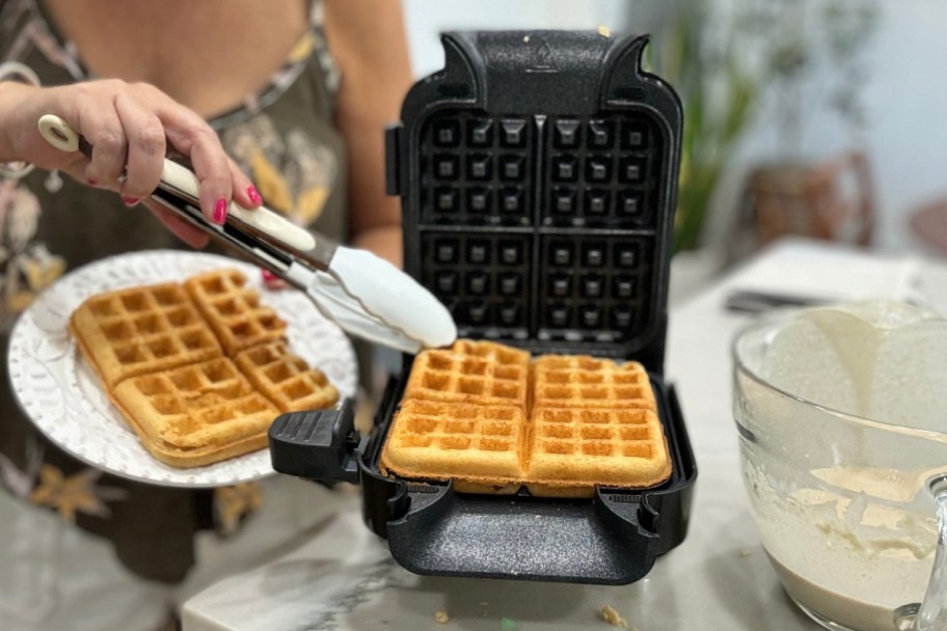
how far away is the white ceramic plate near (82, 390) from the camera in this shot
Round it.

Maybe 95 cm.

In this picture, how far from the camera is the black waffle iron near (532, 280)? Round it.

Close to 103 cm.

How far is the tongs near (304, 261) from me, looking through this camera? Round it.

Somewhere near 95 cm.

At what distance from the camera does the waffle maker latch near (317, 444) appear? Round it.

It's 87 cm away.

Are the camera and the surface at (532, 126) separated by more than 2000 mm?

no

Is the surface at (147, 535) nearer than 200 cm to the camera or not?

yes

